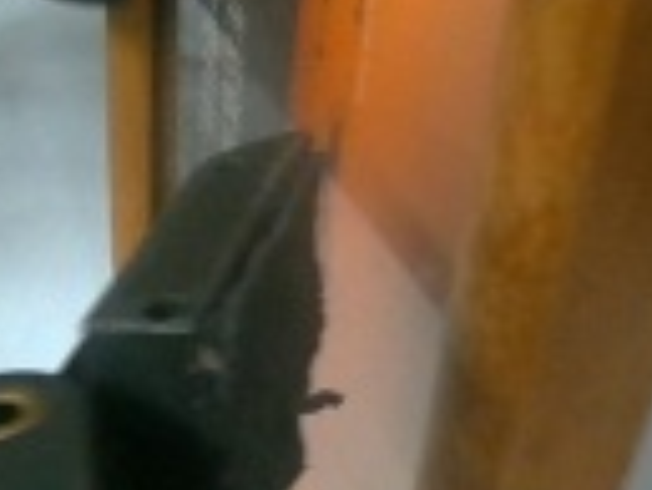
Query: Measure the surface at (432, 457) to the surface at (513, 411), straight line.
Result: Just about 1.3 cm.
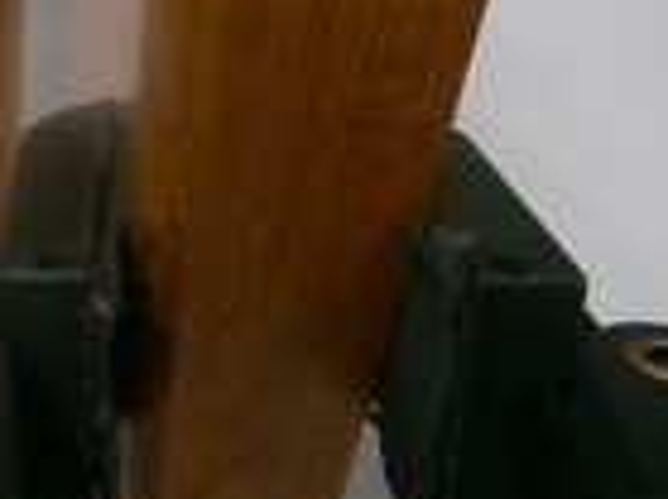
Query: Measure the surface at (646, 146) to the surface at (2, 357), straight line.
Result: Just about 24.0 cm.
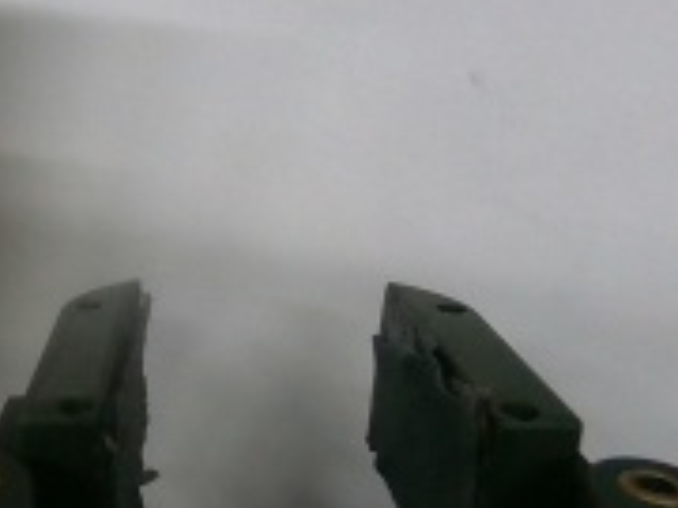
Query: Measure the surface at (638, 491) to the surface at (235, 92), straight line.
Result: Just about 11.3 cm.
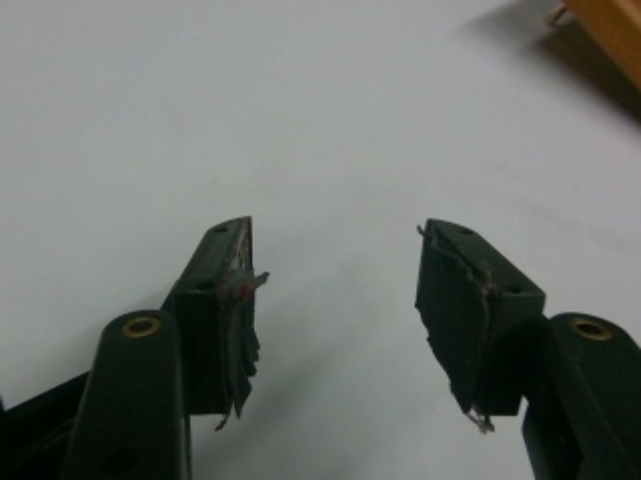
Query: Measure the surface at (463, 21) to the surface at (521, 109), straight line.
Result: Just about 8.7 cm.
